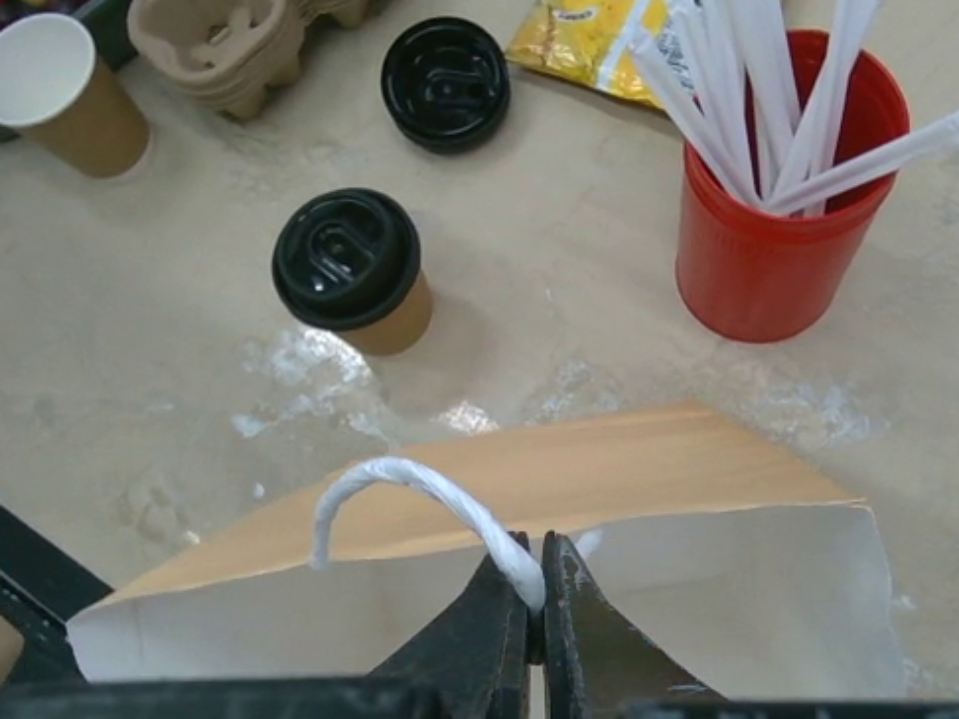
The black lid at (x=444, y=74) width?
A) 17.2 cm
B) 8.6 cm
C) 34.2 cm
B) 8.6 cm
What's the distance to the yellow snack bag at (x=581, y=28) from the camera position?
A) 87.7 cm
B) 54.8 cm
B) 54.8 cm
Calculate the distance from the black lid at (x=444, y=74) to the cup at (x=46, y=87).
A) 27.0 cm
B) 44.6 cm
A) 27.0 cm
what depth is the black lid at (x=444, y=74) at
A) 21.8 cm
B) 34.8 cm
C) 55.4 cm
C) 55.4 cm
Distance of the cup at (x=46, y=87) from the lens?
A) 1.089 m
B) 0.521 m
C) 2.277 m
B) 0.521 m
